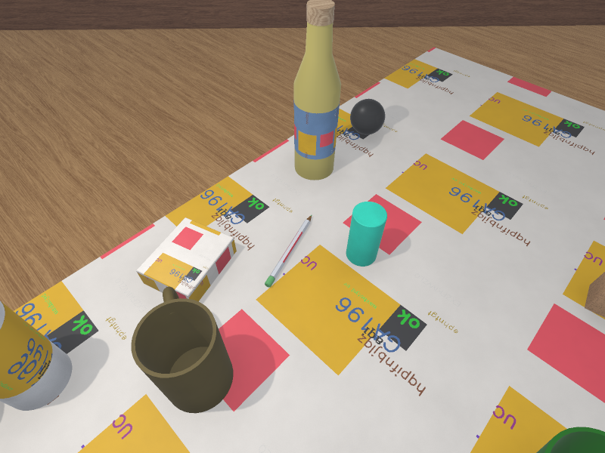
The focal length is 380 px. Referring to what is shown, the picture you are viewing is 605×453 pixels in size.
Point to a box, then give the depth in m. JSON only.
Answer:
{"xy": [188, 260], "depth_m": 0.436}

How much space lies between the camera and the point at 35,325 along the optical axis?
41.4cm

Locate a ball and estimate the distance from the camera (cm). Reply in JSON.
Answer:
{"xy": [367, 116], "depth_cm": 59.4}

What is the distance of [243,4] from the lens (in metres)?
2.405

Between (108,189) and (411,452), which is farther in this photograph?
(108,189)

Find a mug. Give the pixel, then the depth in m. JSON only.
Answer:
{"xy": [180, 347], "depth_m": 0.380}

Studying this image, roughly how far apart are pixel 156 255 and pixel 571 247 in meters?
0.519

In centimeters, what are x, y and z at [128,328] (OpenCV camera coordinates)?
(-19.0, 11.1, 41.4)

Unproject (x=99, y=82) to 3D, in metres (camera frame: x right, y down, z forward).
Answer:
(-1.109, -0.787, 2.068)

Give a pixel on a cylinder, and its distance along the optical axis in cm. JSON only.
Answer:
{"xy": [365, 232], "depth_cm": 41.7}

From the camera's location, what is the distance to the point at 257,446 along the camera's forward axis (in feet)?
1.122

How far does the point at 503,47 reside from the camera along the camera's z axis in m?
2.372

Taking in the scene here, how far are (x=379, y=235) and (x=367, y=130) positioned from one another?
0.246 meters

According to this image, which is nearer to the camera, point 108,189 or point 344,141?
point 344,141

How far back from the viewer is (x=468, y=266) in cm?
46.9

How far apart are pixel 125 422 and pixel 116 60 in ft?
7.838

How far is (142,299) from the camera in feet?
1.431

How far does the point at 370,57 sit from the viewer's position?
7.473 ft

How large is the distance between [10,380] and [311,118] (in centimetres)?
40.5

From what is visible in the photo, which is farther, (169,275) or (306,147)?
(306,147)

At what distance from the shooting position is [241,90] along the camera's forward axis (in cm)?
203.1
